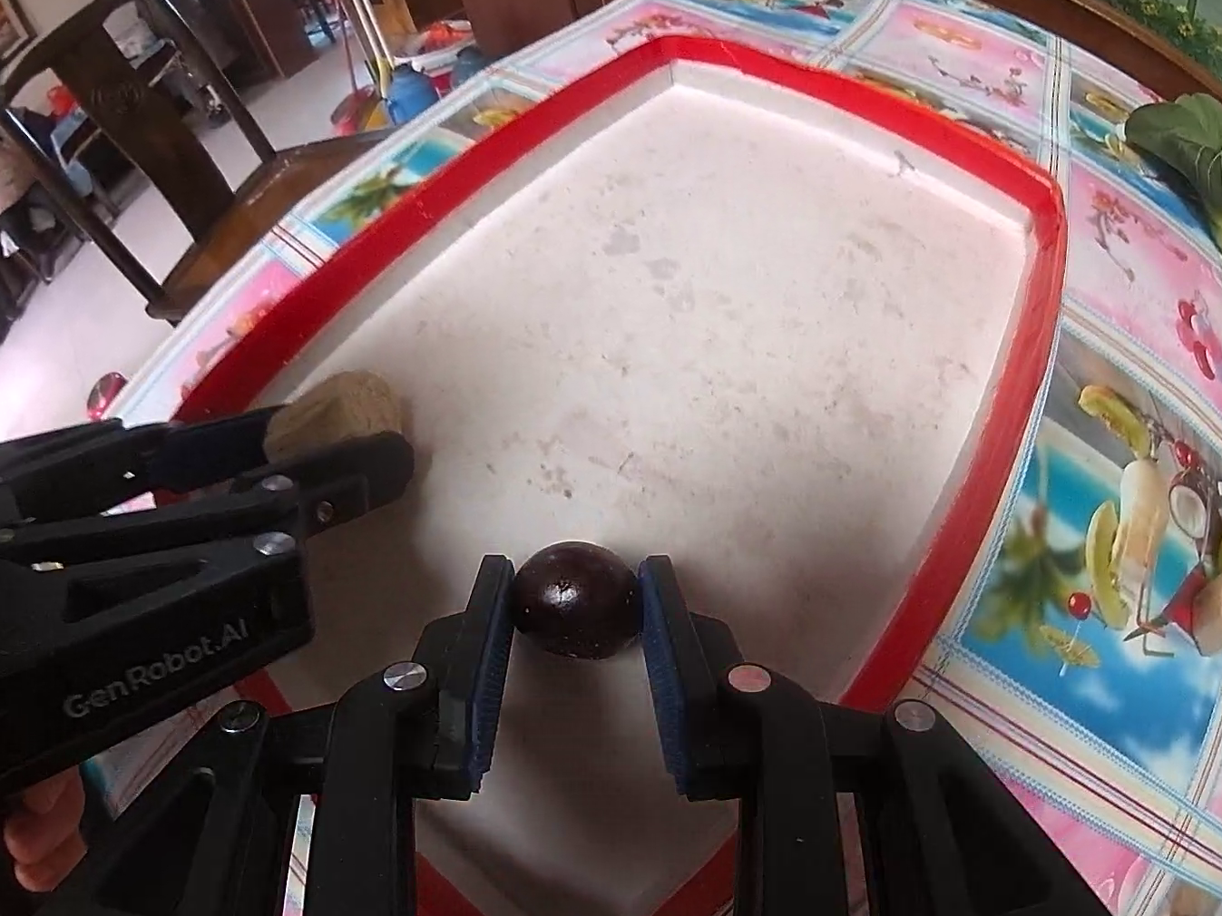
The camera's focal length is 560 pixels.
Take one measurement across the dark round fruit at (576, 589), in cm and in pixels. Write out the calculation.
Actual span: about 2.4 cm
Endpoints: (576, 541), (576, 657)
Span in the image = 657 - 541 = 116 px
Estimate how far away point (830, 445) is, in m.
0.137
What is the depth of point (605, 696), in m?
0.117
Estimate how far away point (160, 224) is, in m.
1.991
